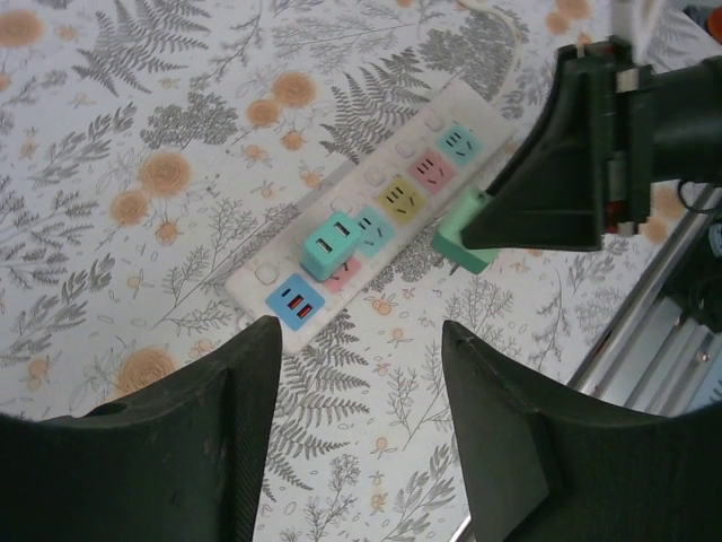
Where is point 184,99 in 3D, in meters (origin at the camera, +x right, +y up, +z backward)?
(-0.159, 0.159, -0.406)

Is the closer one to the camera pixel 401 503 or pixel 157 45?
pixel 401 503

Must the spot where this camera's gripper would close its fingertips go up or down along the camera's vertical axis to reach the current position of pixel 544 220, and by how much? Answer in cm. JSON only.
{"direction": "up", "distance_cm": 4.9}

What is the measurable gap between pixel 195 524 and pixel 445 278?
0.343m

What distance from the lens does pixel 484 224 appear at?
277mm

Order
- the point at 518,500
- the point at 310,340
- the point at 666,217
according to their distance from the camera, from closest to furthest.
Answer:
the point at 518,500
the point at 310,340
the point at 666,217

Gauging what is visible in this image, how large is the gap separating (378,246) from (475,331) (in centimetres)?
11.7

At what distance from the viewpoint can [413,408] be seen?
14.35 inches

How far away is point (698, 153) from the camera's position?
21.6 centimetres

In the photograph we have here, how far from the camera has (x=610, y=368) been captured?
406 millimetres

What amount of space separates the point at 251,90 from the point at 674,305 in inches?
18.36

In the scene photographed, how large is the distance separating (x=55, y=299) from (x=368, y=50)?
1.216ft

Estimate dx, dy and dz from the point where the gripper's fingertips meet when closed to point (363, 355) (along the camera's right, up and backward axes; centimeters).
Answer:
(0.5, -5.1, -22.0)

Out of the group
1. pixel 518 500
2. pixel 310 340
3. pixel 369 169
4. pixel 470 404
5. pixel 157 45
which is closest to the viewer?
pixel 518 500

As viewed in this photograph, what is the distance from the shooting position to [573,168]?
23.7 centimetres

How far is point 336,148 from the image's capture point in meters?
0.418

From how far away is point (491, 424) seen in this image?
92 mm

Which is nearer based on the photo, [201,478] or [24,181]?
[201,478]

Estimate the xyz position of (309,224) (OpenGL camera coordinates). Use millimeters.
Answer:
(-38, 39, -361)

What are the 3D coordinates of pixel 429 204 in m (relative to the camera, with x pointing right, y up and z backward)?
(0.063, 0.058, -0.384)

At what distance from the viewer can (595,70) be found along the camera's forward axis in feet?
0.671

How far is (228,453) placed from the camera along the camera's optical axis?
0.310 ft

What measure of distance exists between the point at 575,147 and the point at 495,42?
0.326 metres

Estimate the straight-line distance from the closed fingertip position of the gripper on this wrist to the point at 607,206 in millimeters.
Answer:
171

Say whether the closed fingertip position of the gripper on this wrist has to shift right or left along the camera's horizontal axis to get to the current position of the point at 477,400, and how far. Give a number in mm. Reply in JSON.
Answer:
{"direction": "right", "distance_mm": 27}

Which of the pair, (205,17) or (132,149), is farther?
(205,17)
